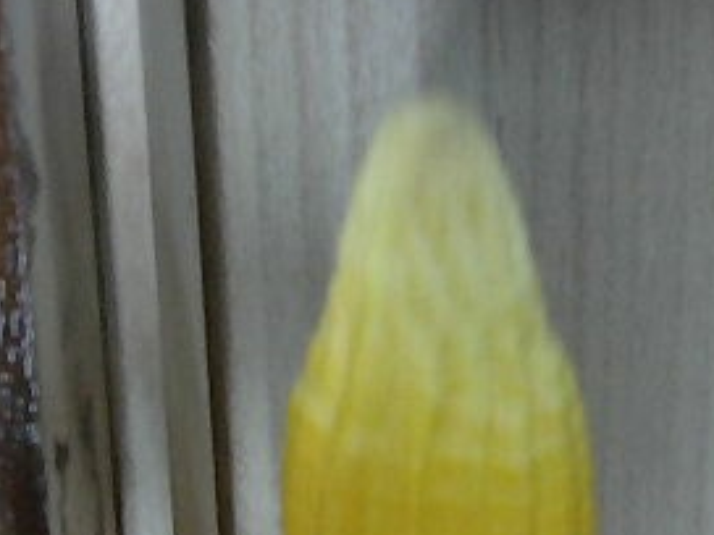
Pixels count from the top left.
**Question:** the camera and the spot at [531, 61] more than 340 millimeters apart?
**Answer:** No

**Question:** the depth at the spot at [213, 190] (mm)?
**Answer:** 207

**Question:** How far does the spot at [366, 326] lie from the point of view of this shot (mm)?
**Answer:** 206

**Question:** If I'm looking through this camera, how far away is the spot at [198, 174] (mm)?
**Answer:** 205

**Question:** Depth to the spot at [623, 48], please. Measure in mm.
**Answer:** 201

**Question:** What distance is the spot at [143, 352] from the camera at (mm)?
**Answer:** 185

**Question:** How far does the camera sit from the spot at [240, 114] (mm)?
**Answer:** 206

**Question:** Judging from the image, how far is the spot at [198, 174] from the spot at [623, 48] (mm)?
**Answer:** 73

